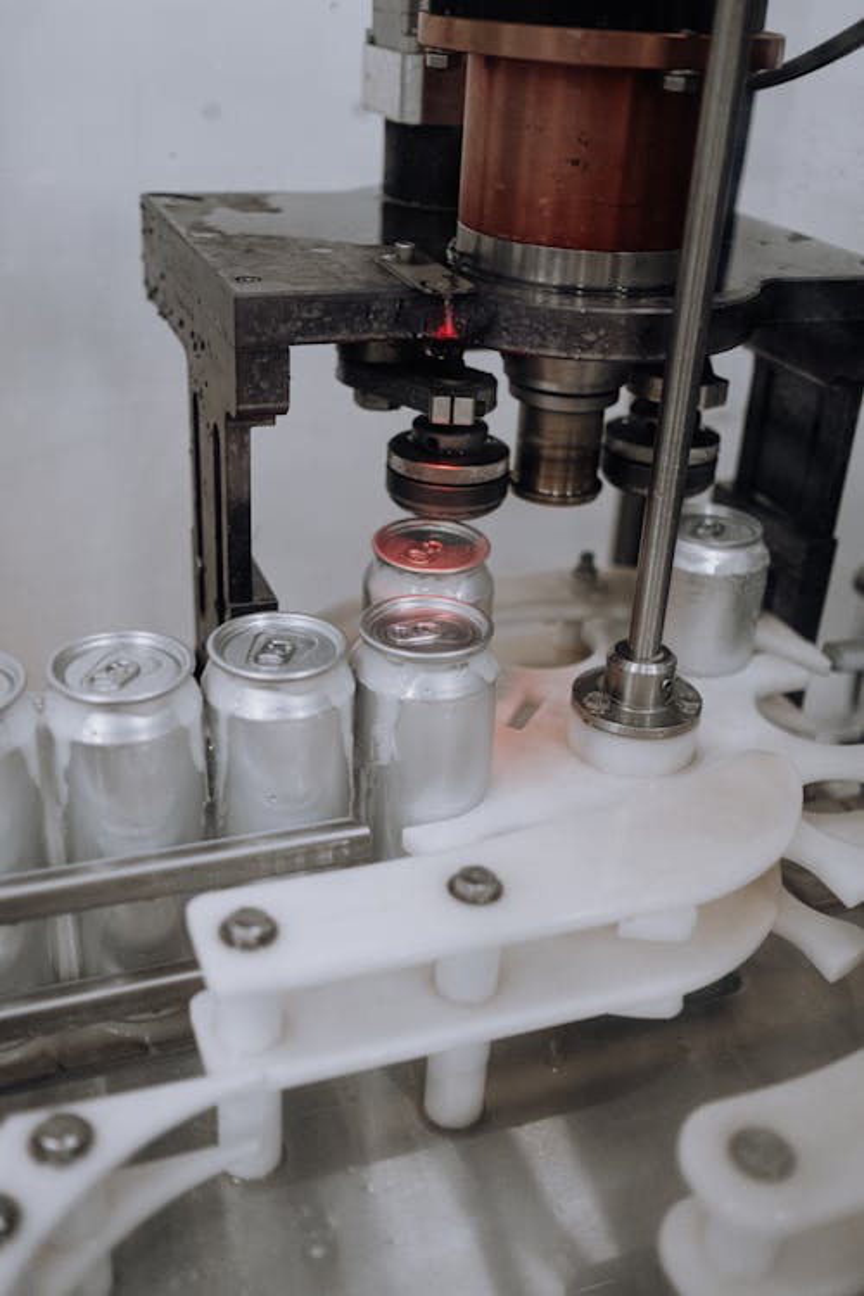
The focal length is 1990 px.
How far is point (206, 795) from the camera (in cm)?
83.3
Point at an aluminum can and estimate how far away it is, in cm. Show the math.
Pixel: (125, 776)
Edge pixels: (121, 631), (132, 970)
Size in the image = sqrt((132 - 121)^2 + (970 - 631)^2) = 339 px
Physical size ≈ 13.5 cm
Depth = focal length * physical size / size in the image = 1990 * 13.5 / 339 = 79.2 cm
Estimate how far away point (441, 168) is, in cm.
99.7
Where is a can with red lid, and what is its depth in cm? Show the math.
Pixel: (429, 562)
Edge pixels: (372, 560), (486, 565)
Size in the image = sqrt((486 - 372)^2 + (565 - 560)^2) = 114 px
Physical size ≈ 5.2 cm
Depth = focal length * physical size / size in the image = 1990 * 5.2 / 114 = 90.8 cm
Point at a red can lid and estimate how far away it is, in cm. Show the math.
Pixel: (431, 546)
Edge pixels: (372, 543), (488, 548)
Size in the image = sqrt((488 - 372)^2 + (548 - 543)^2) = 116 px
Physical size ≈ 5.3 cm
Depth = focal length * physical size / size in the image = 1990 * 5.3 / 116 = 90.9 cm
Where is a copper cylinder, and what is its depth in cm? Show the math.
Pixel: (578, 132)
Edge pixels: (467, 118), (692, 149)
Size in the image = sqrt((692 - 467)^2 + (149 - 118)^2) = 227 px
Physical size ≈ 9.6 cm
Depth = focal length * physical size / size in the image = 1990 * 9.6 / 227 = 84.2 cm
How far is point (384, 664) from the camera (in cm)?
82.3
